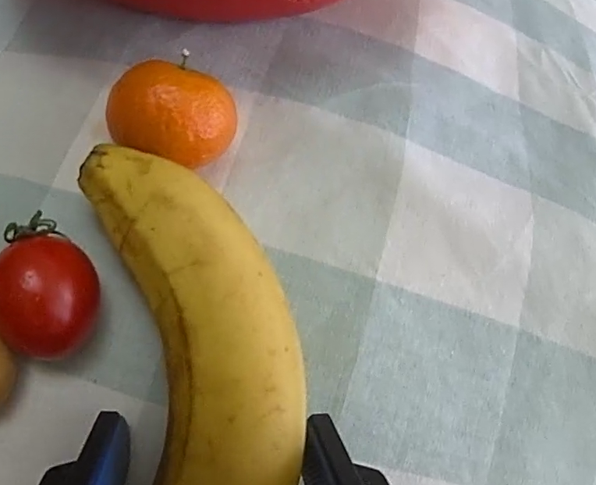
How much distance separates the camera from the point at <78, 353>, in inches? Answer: 4.7
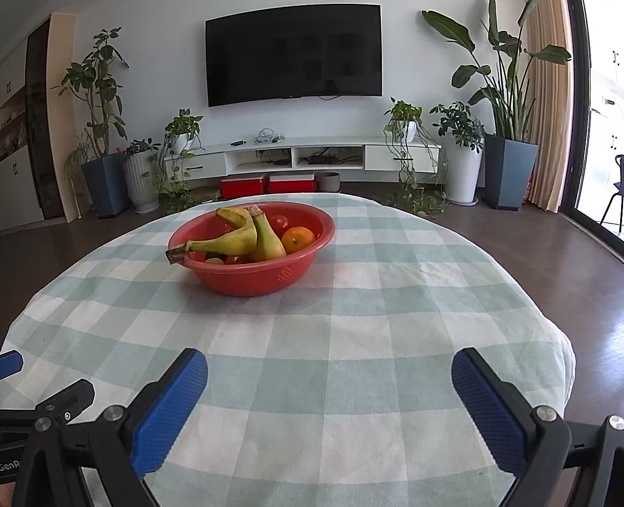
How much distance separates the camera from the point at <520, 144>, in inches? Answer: 63.9
